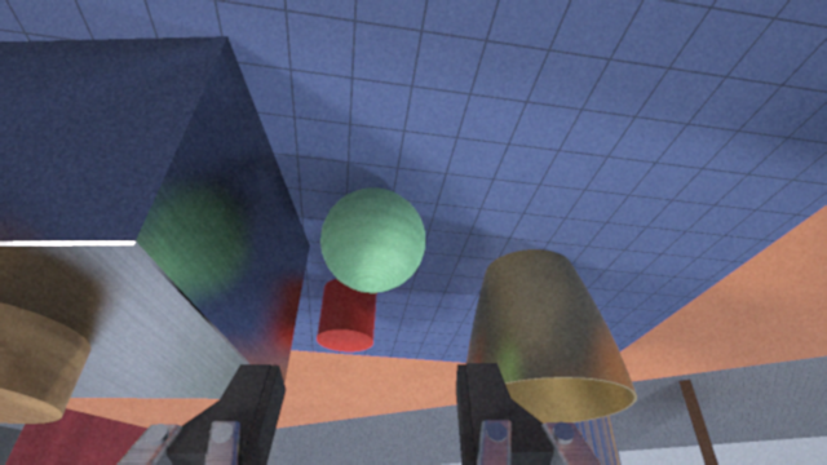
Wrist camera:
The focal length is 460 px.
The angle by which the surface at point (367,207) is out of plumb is 2 deg.
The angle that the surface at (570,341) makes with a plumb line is 9 deg.
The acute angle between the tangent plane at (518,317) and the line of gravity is 12 deg.
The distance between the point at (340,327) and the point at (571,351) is 108 mm.
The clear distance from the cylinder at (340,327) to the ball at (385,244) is 46 mm.
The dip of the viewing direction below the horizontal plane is 36 deg.
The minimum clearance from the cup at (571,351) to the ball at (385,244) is 43 mm.
